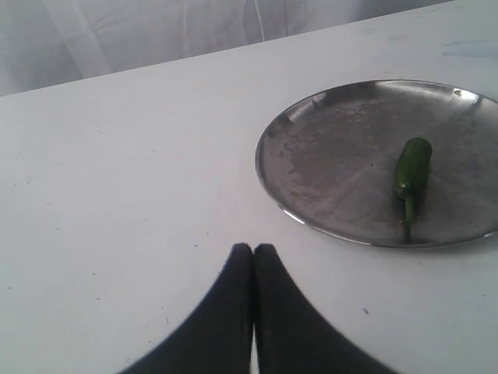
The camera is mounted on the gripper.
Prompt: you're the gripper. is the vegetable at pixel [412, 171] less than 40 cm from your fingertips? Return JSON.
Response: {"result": true}

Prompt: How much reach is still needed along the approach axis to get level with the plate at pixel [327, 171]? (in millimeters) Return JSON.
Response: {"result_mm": 247}

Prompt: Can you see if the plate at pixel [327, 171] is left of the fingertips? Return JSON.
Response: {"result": false}

